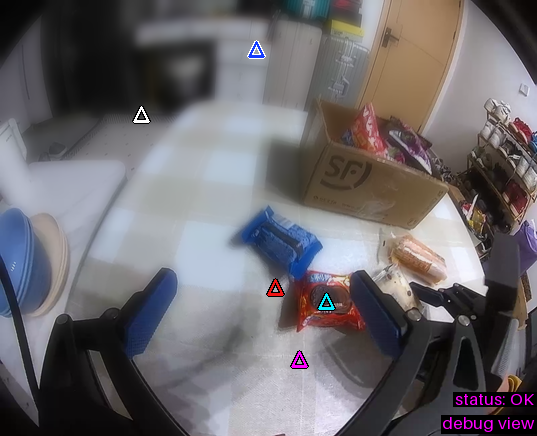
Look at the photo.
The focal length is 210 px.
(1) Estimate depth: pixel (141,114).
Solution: Around 1554mm
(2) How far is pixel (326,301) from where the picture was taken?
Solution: Around 187mm
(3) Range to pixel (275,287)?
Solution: Around 210mm
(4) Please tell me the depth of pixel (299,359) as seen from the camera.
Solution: Around 156mm
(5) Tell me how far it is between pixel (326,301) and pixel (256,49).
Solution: Around 1652mm
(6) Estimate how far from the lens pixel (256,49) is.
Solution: Around 1202mm
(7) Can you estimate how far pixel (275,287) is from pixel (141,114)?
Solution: Around 2038mm
